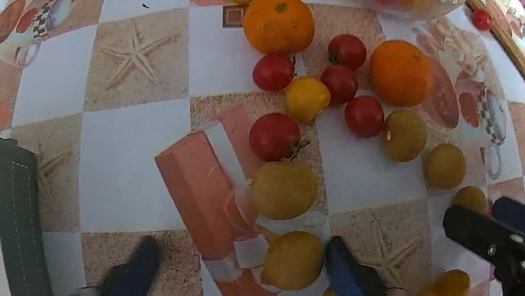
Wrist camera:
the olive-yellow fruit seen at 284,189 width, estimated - 28 mm
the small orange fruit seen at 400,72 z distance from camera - 116 mm
